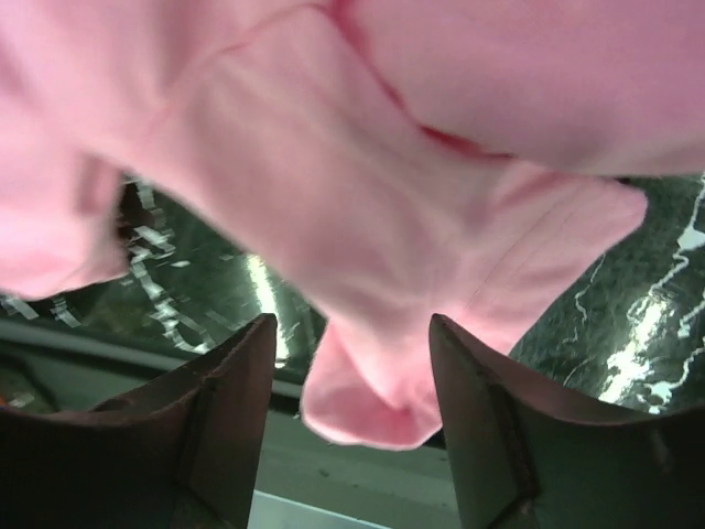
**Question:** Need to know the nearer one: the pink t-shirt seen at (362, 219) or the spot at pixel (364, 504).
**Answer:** the pink t-shirt seen at (362, 219)

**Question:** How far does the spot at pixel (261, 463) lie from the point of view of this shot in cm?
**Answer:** 30.1 cm

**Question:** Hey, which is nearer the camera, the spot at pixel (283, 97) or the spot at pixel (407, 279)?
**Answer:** the spot at pixel (283, 97)

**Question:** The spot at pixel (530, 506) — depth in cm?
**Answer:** 6.8 cm

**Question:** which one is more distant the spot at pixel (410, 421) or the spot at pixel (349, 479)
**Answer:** the spot at pixel (349, 479)

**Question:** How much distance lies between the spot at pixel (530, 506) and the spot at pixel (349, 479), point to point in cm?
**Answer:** 23.5 cm

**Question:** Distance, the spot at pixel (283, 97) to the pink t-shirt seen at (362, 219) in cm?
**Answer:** 3.8 cm

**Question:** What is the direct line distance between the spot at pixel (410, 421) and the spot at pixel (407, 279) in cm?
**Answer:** 8.0 cm

